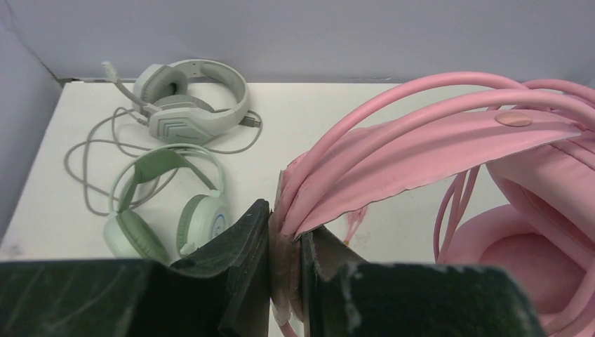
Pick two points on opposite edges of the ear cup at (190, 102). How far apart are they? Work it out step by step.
True size ≈ 8.5 cm
Opposite edges: (157, 100), (209, 104)
Apparent size = √((209 - 157)² + (104 - 100)²) = 52 px
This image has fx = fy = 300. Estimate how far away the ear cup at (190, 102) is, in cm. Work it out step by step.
Distance = focal length × true size / apparent size = 300 × 8.5 / 52 = 49.0 cm
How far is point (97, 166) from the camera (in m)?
0.553
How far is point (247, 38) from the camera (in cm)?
57.7
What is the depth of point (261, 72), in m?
0.656
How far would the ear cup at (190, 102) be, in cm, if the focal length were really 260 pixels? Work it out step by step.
Distance = focal length × true size / apparent size = 260 × 8.5 / 52 = 42.5 cm
